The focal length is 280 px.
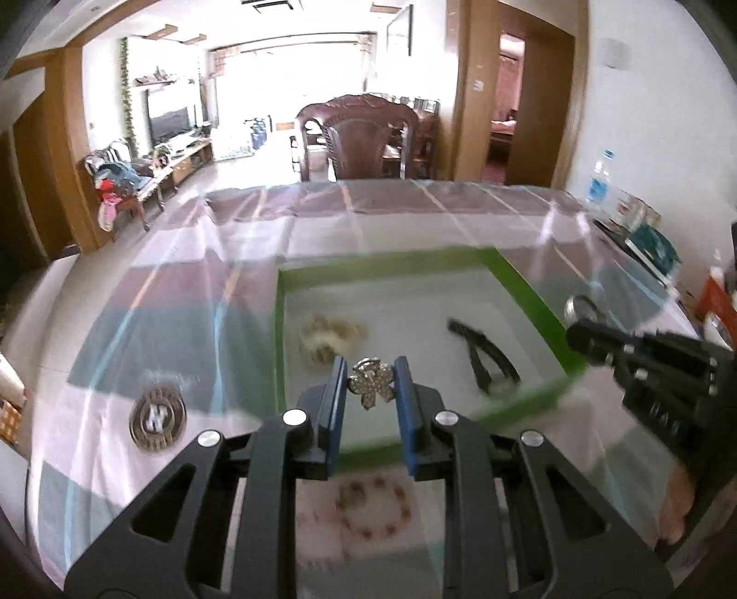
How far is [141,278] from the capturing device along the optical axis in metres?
0.400

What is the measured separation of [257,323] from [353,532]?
10.37 inches

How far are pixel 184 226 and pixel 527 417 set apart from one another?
71.9cm

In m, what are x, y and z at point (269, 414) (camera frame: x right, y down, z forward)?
(-0.098, 0.120, 0.247)

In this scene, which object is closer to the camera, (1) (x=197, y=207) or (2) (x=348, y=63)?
(1) (x=197, y=207)

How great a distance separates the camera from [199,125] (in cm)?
381.9

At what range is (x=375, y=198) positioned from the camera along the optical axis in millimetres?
639

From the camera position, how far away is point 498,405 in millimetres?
254

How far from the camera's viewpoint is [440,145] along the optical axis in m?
2.246

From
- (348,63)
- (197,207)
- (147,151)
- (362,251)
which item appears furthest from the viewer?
(348,63)

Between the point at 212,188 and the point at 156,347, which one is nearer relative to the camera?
the point at 156,347

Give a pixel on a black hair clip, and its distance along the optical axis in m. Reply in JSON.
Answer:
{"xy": [484, 355], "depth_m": 0.297}

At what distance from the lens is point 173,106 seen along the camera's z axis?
2896 mm

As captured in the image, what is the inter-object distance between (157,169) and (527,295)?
3.679m

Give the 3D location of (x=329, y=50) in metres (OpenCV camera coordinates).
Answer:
(-0.773, -4.666, 3.963)

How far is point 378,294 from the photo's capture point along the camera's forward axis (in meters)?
0.357

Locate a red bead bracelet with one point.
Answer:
[373, 512]

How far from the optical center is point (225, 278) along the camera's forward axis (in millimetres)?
401

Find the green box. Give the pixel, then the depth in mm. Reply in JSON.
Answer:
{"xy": [539, 303], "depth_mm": 279}

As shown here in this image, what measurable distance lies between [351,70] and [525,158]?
387.1 centimetres

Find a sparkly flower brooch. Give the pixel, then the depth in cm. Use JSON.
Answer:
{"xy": [371, 387], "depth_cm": 11.1}
